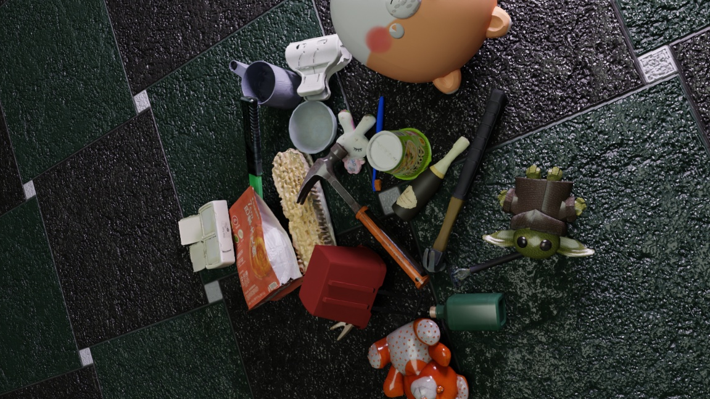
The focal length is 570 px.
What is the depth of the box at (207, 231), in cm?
126.7
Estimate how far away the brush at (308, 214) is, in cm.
115.2
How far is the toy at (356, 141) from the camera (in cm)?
110.4
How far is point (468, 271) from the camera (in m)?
0.998
